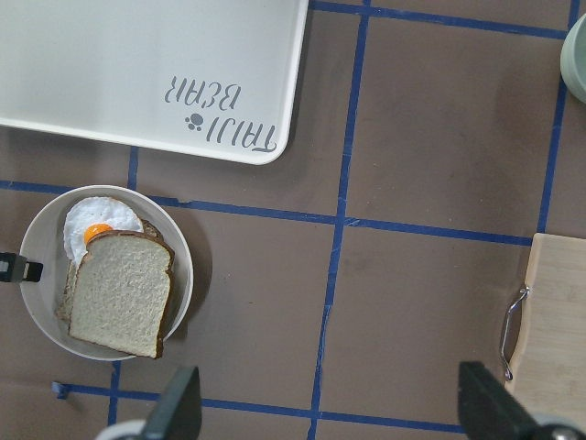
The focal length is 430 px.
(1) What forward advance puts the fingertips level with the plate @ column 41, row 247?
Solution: 31.7 centimeters
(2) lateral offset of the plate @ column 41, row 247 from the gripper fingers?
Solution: 29.7 centimeters left
